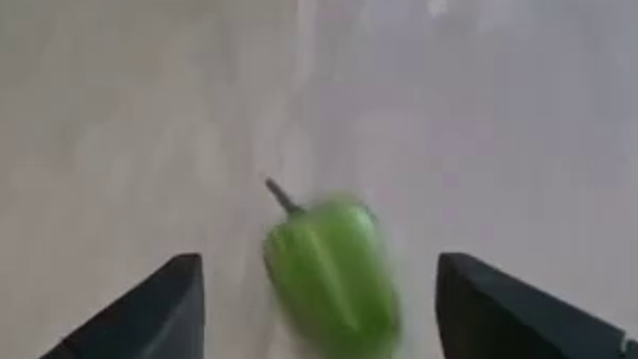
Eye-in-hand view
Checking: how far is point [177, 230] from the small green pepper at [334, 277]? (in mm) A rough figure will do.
51 mm
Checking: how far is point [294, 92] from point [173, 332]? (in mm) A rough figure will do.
125 mm
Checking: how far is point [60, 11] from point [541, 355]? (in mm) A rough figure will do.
190 mm
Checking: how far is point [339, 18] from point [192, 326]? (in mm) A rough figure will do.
139 mm
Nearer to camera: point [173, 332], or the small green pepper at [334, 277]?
Point [173, 332]
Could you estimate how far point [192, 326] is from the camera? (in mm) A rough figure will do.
90 mm
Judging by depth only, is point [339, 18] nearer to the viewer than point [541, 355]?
No
